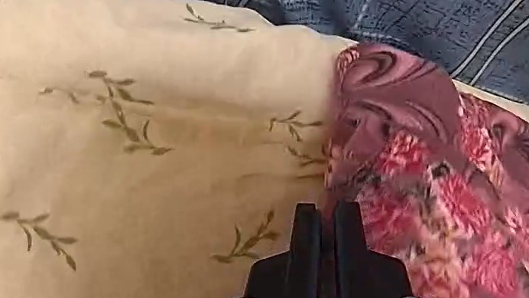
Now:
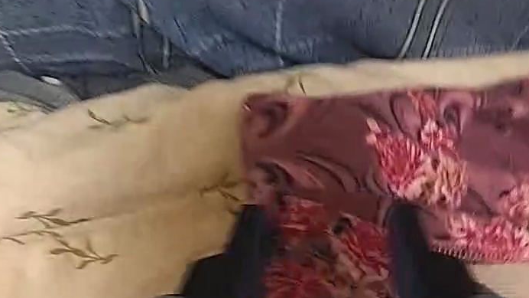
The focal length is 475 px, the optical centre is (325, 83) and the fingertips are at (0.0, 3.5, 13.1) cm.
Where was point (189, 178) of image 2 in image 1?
[267, 101]
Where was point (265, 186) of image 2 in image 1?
[370, 116]
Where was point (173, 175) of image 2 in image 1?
[254, 93]
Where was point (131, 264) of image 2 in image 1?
[178, 166]
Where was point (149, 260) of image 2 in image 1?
[198, 169]
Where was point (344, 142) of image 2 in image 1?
[443, 102]
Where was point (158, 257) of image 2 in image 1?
[208, 168]
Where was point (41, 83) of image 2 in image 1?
out of view
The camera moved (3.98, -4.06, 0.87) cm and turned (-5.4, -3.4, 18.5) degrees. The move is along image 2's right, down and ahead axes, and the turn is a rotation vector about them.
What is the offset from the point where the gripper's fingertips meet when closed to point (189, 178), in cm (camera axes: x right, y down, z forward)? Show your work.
In image 1: (267, 101)
Lens distortion: small
With the camera's turn undone = (267, 101) rotated by (5.4, 3.4, -18.5) degrees = (296, 70)
Shift in y = 70 − 178 = -108 px
Pixels from centre = 70 − 83 = -13 px
Depth = (focal length × move down − pixels from centre × move ahead) / shift = (475 × (-4.06) − (-13) × 0.87) / (-108) = (-1928.5 − (-11.31)) / (-108) = -1917.19 / (-108) = 17.8 cm
Right of the camera ≈ -5.3 cm
Down from the camera ≈ 3.7 cm
From the fingertips = (right, down, depth) − fingertips = (-5.3, 3.7, 17.8) − (0.0, 3.5, 13.1) = (-5.3, 0.2, 4.7) cm
Would closing now pinch that exact spot? no
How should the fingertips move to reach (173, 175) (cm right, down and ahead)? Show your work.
In image 1: (254, 93)
Lens distortion: small
With the camera's turn undone = (254, 93) rotated by (5.4, 3.4, -18.5) degrees = (282, 66)
Shift in x = 282 − 173 = 109 px
Pixels from centre = 282 − 325 = -43 px
Depth = (focal length × move right − pixels from centre × move ahead) / shift = (475 × 3.98 − (-43) × 0.87) / 109 = (1890.5 − (-37.41)) / 109 = 1927.91 / 109 = 17.7 cm
Right of the camera ≈ -5.9 cm
Down from the camera ≈ 3.6 cm
From the fingertips = (right, down, depth) − fingertips = (-5.9, 3.6, 17.7) − (0.0, 3.5, 13.1) = (-5.9, 0.1, 4.6) cm
Would closing now pinch that exact spot? no
